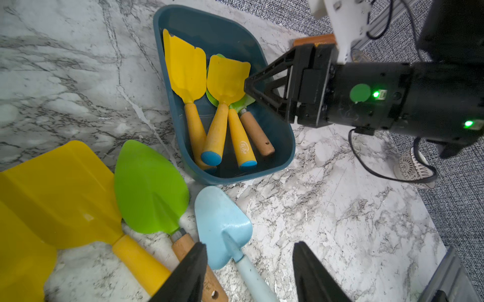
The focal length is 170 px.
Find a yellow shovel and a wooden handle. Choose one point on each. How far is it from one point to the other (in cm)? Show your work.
Yellow shovel: pixel (58, 190), depth ≈ 15.6 cm
Wooden handle: pixel (254, 130), depth ≈ 25.6 cm
Offset in the image plane ≈ 19.7 cm
Depth offset = 25.6 - 15.6 = 10.0 cm
Distance = sqrt(offset in the image plane^2 + depth offset^2) = sqrt(19.7^2 + 10.0^2) = 22.1 cm
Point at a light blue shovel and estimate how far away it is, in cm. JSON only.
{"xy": [224, 227], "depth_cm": 21.4}
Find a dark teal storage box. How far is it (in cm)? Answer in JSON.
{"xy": [207, 30], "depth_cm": 25.7}
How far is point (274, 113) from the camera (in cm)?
19.3
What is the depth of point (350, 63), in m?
0.151
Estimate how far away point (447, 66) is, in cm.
11.6
